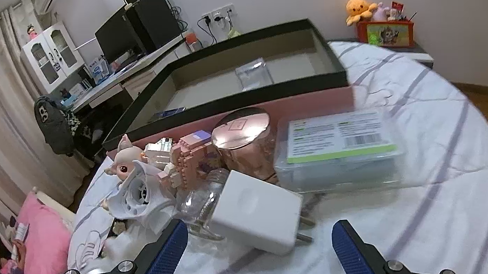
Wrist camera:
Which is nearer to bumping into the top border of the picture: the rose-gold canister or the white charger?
the rose-gold canister

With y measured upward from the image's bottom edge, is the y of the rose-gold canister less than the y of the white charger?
no

